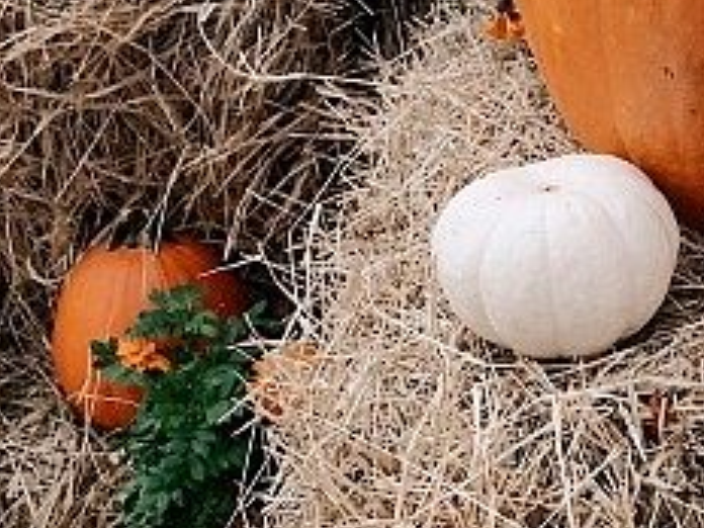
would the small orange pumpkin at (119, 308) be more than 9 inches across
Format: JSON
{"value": false}
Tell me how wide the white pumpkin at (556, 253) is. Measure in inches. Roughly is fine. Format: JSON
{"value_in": 4}
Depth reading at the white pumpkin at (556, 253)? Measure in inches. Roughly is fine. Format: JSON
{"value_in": 38}
